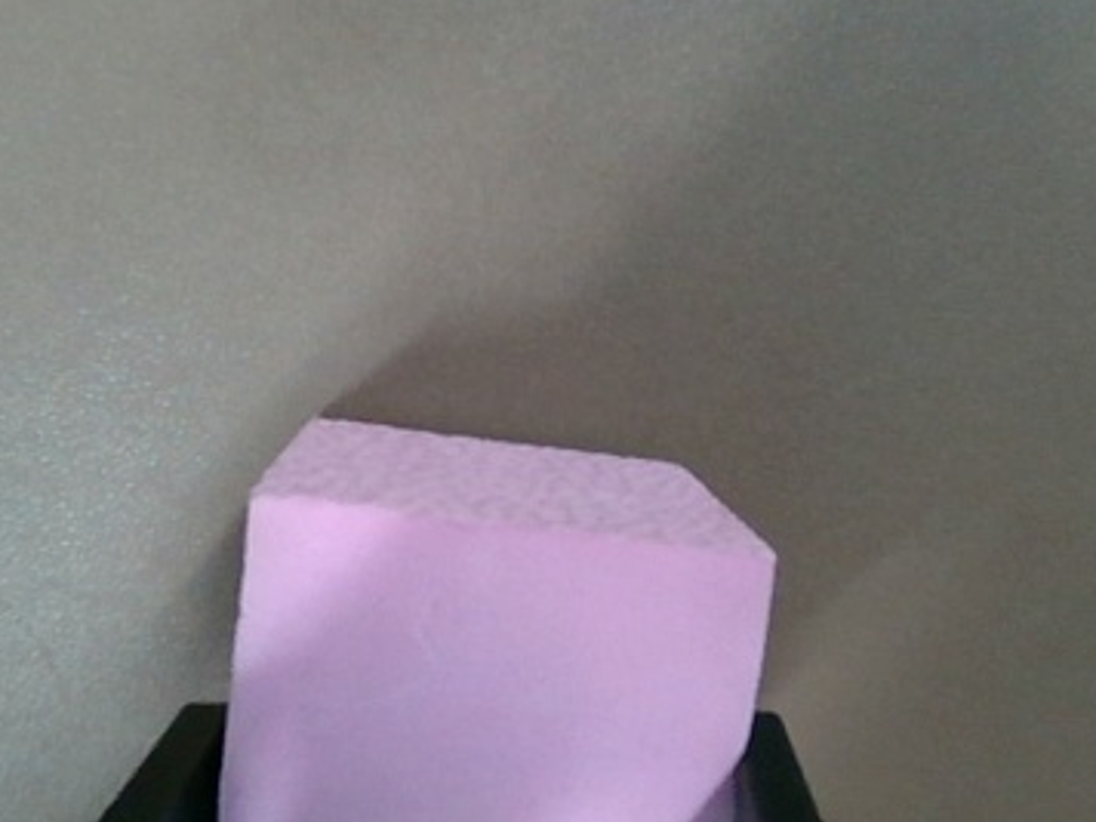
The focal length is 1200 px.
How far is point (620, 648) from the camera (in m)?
0.131
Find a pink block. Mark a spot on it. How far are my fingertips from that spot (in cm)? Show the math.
Where the fingertips would meet: pixel (479, 800), depth ≈ 16.4 cm
Pink block: pixel (500, 641), depth ≈ 12.9 cm
Ahead = object depth - fingertip depth = 12.9 - 16.4 = -3.5 cm
Right of the fingertips ≈ 0.4 cm
Down from the fingertips ≈ -3.0 cm
Distance = sqrt(ahead^2 + right^2 + down^2) = sqrt((-3.5)^2 + 0.4^2 + (-3.0)^2) = 4.6 cm
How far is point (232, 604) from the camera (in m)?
0.194
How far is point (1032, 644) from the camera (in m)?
0.210
